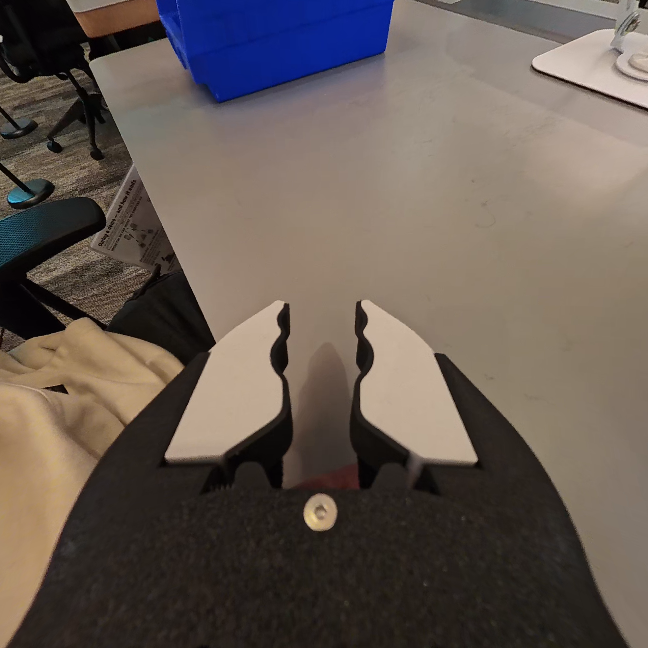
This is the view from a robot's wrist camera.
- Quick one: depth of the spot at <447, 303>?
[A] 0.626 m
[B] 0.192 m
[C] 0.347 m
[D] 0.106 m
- [B] 0.192 m
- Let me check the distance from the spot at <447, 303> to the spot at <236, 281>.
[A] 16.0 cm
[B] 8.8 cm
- [A] 16.0 cm
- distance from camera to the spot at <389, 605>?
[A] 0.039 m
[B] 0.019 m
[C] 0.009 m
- [A] 0.039 m
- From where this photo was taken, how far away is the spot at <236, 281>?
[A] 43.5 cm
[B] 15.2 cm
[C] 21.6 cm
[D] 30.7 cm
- [C] 21.6 cm
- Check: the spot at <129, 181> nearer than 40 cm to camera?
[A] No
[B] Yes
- [A] No
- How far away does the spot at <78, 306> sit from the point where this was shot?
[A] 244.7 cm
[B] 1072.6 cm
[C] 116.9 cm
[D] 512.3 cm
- [C] 116.9 cm
